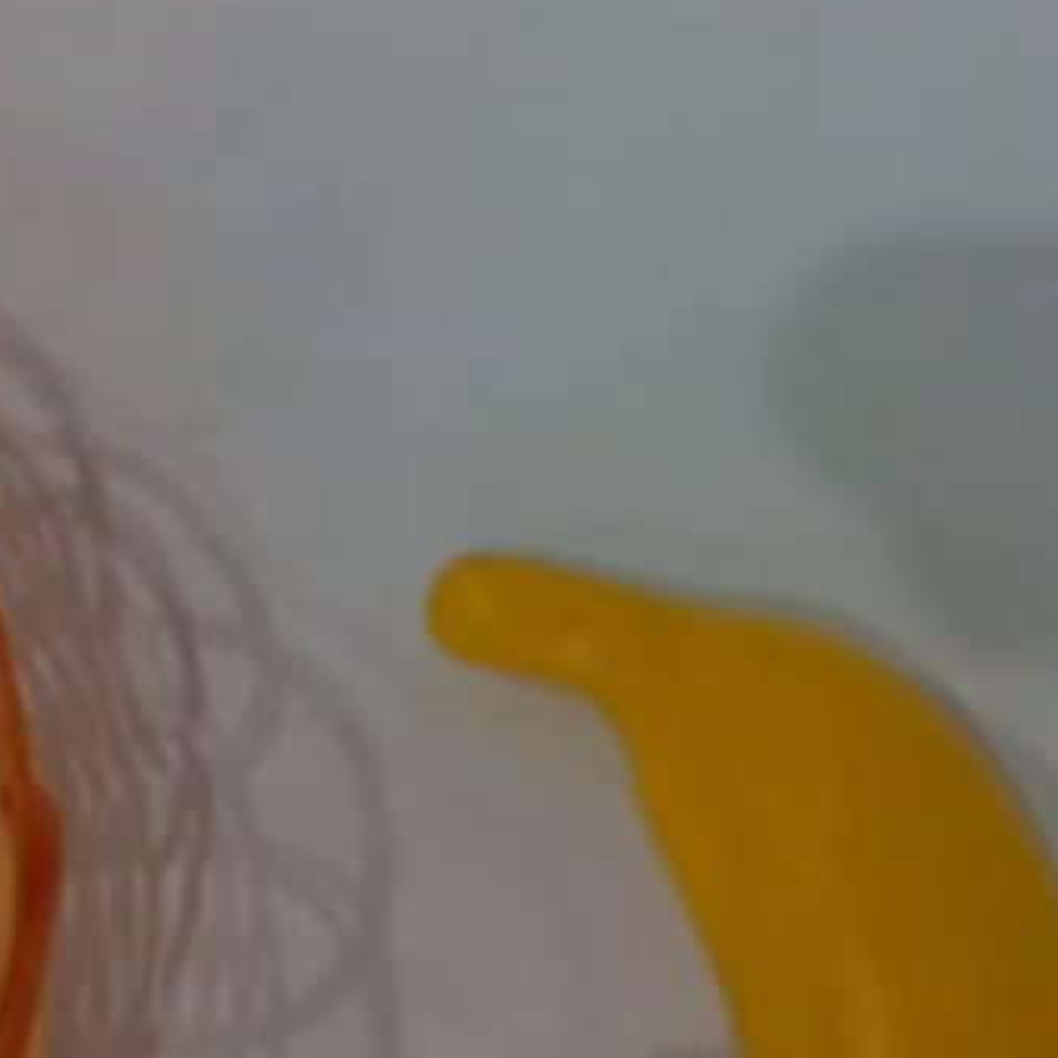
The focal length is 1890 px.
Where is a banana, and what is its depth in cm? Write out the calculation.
Position in the image: (890, 930)
Edges: (686, 899), (948, 715)
Size in pixels = sqrt((948 - 686)^2 + (899 - 715)^2) = 320 px
Actual size: about 3.4 cm
Distance from the camera = focal length * actual size / size in pixels = 1890 * 3.4 / 320 = 20.1 cm
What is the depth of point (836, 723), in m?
0.20
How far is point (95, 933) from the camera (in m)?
0.23
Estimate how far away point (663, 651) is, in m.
0.21
